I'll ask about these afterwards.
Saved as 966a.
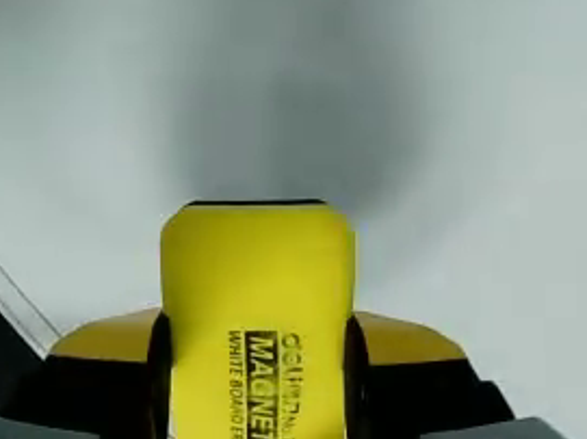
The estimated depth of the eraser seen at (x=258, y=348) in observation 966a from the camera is 10.4cm.
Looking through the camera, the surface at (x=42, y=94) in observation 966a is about 16.9cm away.
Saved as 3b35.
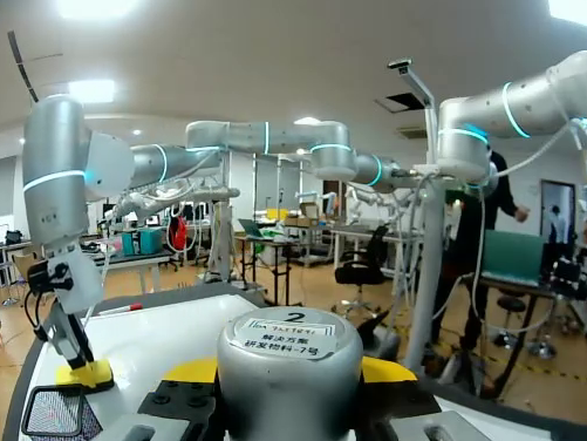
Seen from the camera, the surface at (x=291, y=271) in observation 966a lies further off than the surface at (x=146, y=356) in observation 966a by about 2.3cm.
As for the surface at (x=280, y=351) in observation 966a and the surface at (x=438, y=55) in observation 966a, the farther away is the surface at (x=438, y=55) in observation 966a.
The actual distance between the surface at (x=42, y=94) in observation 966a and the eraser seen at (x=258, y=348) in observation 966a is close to 14.4cm.
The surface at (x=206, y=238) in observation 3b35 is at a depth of 464.1cm.
